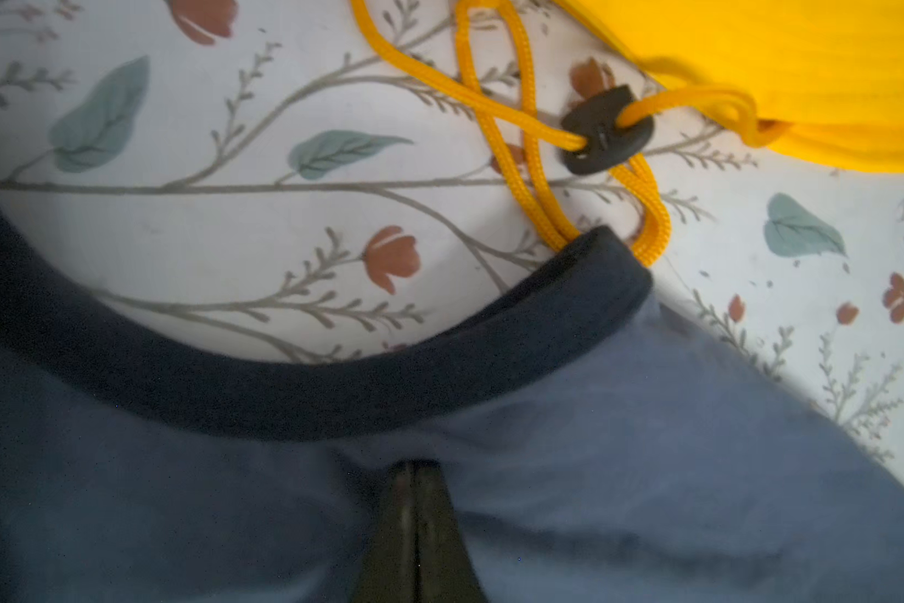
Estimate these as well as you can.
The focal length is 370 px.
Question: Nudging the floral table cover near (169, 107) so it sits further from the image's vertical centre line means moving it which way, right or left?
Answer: left

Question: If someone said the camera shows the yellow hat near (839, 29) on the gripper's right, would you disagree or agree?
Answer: agree

